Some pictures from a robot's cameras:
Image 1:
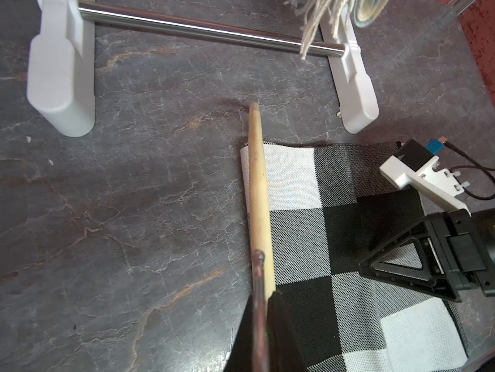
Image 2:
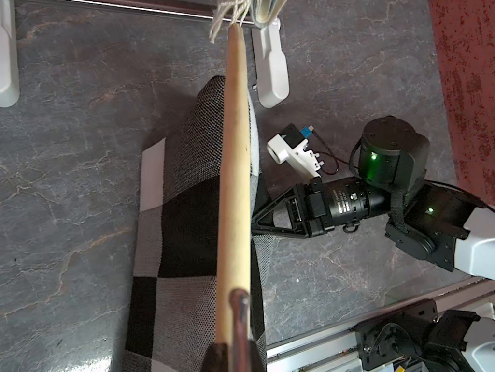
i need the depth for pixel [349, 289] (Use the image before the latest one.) 259mm.
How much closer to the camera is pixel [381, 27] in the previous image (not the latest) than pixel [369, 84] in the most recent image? 232mm.
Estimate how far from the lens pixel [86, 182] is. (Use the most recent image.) 403mm.
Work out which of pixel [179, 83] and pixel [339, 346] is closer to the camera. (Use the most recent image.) Pixel [179, 83].
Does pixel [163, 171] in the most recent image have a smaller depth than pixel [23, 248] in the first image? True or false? False.
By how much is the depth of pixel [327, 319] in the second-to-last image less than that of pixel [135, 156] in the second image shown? 192mm.
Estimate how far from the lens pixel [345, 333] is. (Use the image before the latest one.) 242mm.
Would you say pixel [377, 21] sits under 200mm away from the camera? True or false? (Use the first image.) False.
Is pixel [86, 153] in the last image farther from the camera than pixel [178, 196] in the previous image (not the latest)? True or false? True.
